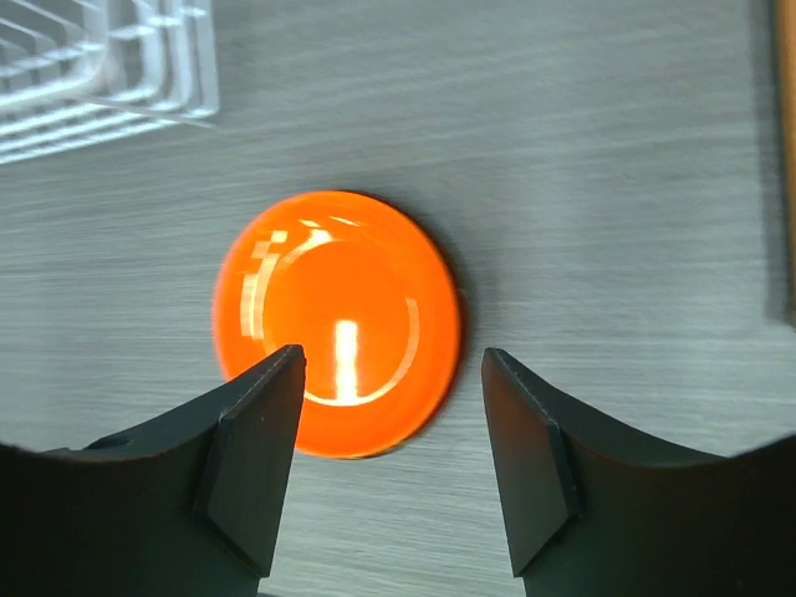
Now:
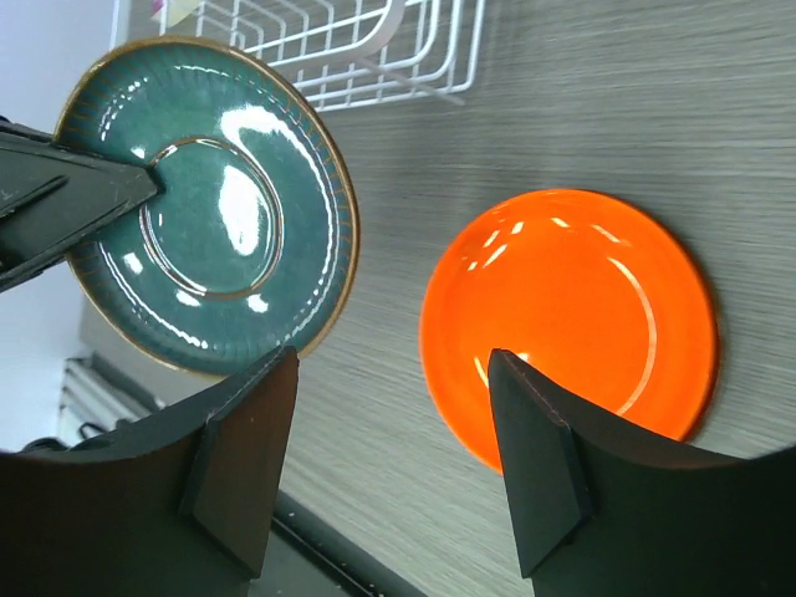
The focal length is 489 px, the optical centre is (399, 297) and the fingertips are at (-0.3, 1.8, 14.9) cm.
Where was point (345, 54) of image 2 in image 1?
[73, 90]
